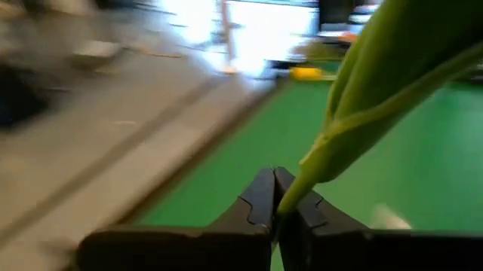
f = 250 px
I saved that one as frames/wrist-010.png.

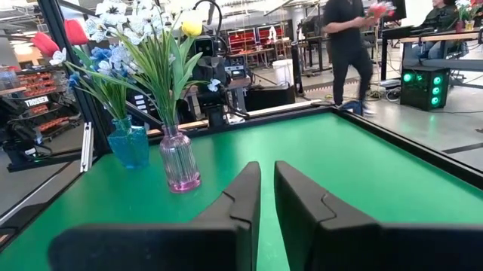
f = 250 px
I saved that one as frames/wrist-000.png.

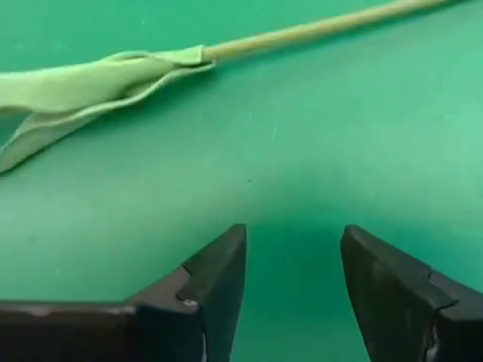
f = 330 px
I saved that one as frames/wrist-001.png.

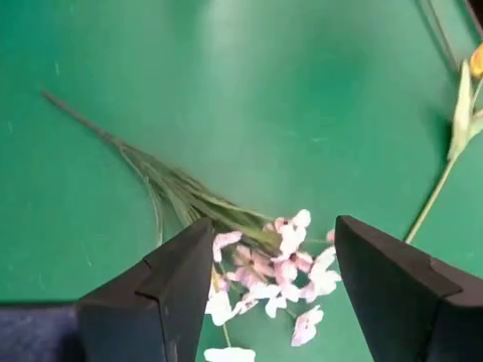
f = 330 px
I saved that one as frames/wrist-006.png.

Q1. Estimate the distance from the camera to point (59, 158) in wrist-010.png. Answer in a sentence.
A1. It's roughly 178 centimeters from the lens.

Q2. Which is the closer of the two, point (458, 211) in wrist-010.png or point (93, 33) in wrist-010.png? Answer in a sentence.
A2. That would be point (458, 211) in wrist-010.png.

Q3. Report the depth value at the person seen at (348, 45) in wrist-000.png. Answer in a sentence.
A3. The camera is 247 centimeters from the person seen at (348, 45) in wrist-000.png.

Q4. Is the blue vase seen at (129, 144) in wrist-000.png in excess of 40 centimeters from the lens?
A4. yes

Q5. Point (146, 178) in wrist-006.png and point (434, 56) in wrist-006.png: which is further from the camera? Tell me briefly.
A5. Point (434, 56) in wrist-006.png.

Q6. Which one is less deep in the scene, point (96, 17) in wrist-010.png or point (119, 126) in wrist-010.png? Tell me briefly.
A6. Looks like point (119, 126) in wrist-010.png.

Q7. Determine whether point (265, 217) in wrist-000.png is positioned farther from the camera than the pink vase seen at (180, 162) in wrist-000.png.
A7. no

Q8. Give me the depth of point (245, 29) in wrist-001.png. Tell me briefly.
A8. Roughly 12 centimeters from the viewpoint.

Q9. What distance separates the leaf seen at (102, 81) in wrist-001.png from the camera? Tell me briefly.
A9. 12 centimeters, roughly.

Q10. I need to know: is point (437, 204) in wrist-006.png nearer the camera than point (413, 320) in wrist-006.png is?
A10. no

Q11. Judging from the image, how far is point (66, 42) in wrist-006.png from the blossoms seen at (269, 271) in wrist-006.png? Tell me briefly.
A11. Straight line: 30 centimeters.

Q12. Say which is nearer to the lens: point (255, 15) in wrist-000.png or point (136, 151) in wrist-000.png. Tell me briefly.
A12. Point (136, 151) in wrist-000.png, it seems.

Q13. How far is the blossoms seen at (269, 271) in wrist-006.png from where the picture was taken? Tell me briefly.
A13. 25 centimeters, roughly.

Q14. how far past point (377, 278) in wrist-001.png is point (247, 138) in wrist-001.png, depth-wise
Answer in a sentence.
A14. My estimate is 4 centimeters.

